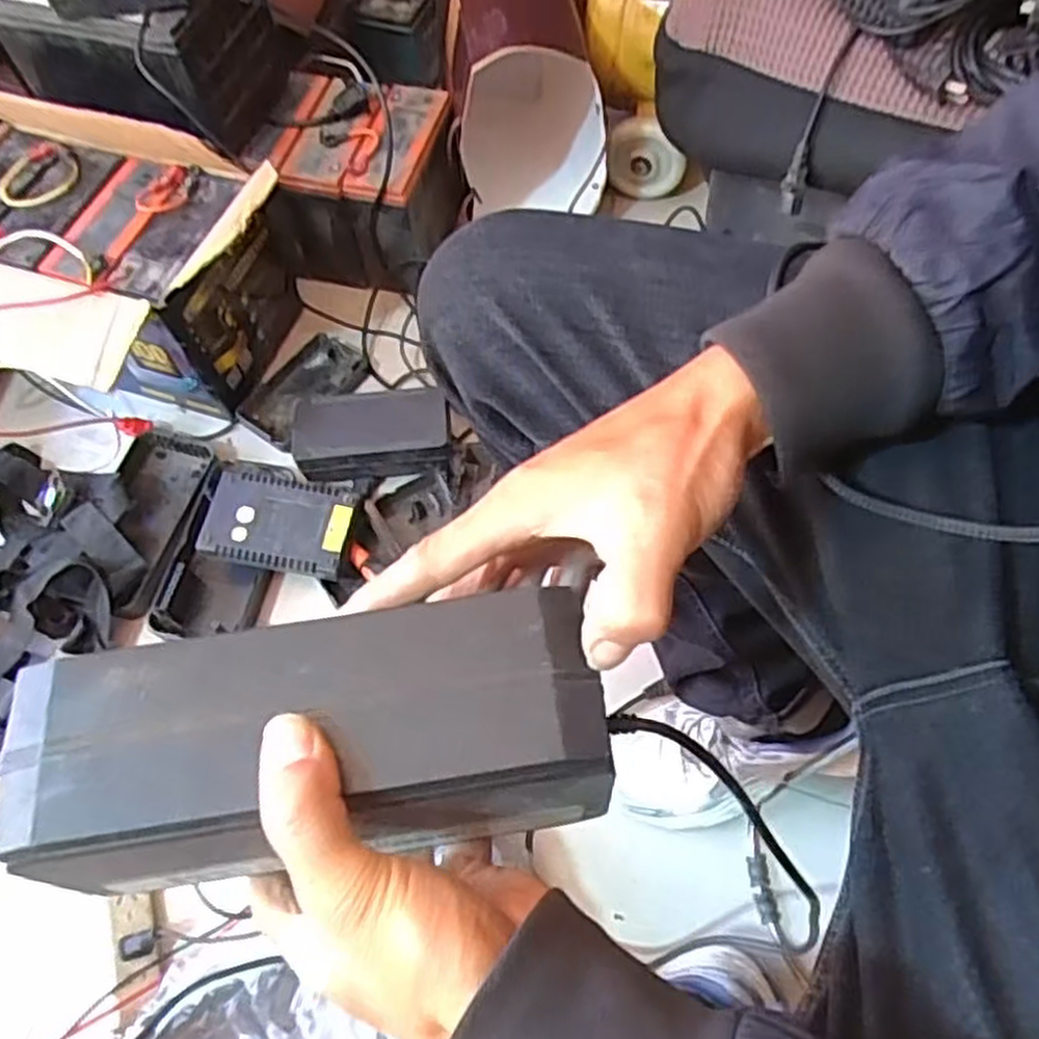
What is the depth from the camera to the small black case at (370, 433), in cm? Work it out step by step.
Edges: (289, 444), (450, 426)
Actual size across the view ≈ 18.2 cm
Apparent size = √((450 − 289)² + (444 − 426)²) = 162 px
Focal length ≈ 810 px
Distance = focal length × actual size ÷ apparent size = 810 × 18.2 ÷ 162 = 91.0 cm
